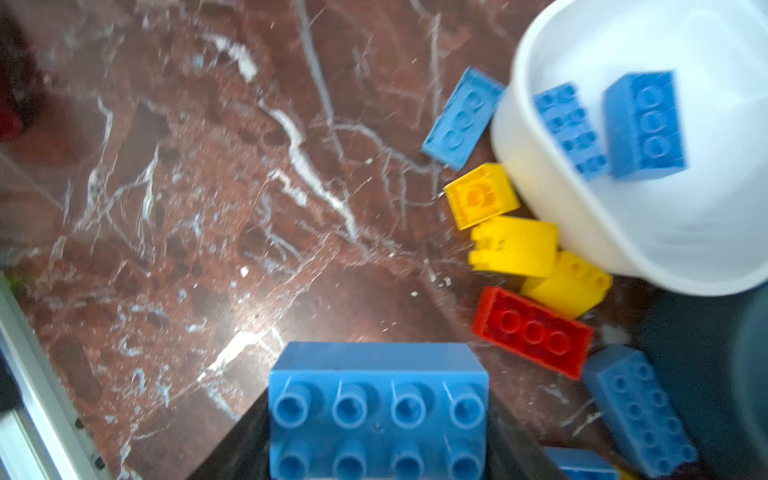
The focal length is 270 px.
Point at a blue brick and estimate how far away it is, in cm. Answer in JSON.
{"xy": [377, 374], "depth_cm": 7.5}
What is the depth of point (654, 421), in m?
0.166
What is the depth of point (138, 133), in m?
0.211
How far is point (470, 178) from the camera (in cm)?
18.0
